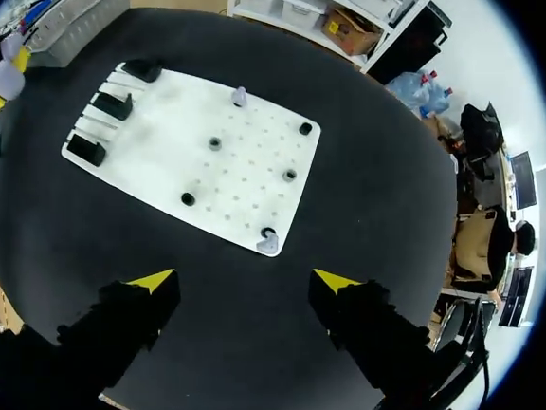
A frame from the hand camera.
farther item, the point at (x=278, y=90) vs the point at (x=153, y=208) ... The point at (x=278, y=90)
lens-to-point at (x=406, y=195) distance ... 25.3 centimetres
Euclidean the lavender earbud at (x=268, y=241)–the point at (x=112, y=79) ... 29.2 centimetres
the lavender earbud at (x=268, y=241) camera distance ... 15.9 centimetres
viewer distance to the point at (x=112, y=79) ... 16.5 centimetres
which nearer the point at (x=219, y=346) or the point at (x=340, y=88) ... The point at (x=219, y=346)
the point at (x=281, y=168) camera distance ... 20.4 centimetres
